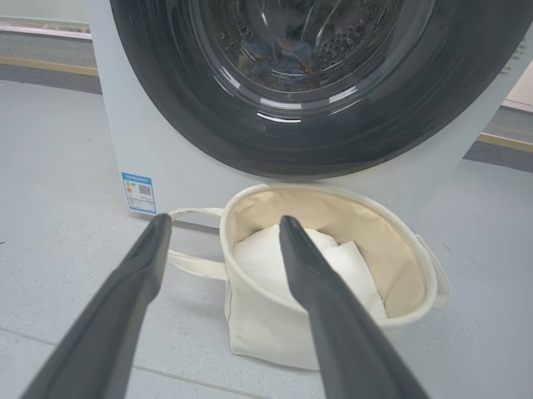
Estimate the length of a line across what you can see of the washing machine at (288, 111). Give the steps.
Actual span ≈ 60.2 cm
Edge pixels: (106, 111), (494, 111)
Span in the image = 494 − 106 = 388 px
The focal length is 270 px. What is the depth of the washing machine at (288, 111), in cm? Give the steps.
Distance from the camera = focal length × actual span ÷ span in the image = 270 × 60.2 ÷ 388 = 41.9 cm
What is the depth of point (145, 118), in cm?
47.8
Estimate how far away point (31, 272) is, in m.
0.563
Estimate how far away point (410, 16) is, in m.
0.329
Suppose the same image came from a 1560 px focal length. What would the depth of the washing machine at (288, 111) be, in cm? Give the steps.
Distance from the camera = focal length × actual span ÷ span in the image = 1560 × 60.2 ÷ 388 = 242.0 cm
